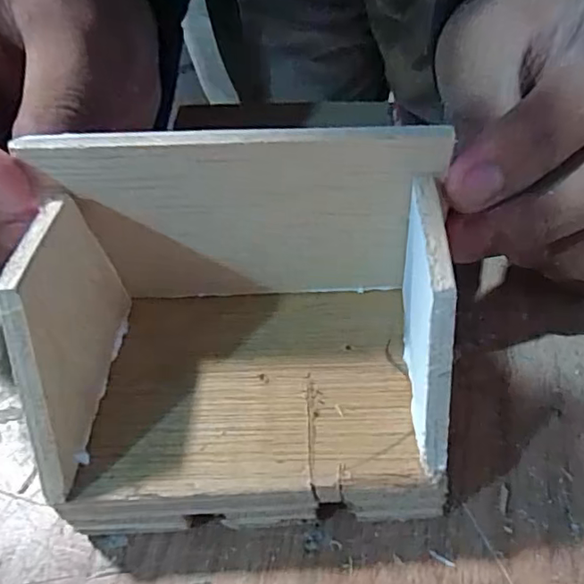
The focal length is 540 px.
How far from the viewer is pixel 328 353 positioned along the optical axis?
0.134 meters

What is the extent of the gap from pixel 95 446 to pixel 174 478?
21 mm

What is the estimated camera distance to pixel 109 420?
5.01 inches

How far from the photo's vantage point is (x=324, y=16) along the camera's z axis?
19.87 inches

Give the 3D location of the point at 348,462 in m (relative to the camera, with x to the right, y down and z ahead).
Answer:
(0.013, 0.037, 0.110)

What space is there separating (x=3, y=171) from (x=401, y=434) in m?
0.101

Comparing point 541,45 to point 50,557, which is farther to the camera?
point 541,45

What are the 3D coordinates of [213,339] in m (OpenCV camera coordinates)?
(-0.018, 0.014, 0.142)

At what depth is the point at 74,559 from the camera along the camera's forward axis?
4.78 inches

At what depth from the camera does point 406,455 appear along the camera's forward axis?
11.0cm

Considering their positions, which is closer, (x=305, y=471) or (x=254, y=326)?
(x=305, y=471)

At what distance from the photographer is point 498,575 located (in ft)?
0.342

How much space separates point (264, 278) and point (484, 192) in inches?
2.36

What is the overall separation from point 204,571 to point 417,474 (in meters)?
0.053

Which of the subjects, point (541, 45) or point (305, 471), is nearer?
point (305, 471)

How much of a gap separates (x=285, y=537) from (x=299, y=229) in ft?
0.243

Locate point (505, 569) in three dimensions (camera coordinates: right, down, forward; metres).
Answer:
(0.048, 0.062, 0.105)

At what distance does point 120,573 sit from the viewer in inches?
4.62

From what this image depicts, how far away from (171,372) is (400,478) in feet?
0.203

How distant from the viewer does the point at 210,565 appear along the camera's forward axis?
0.116 metres

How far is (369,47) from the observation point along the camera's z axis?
52.6 cm
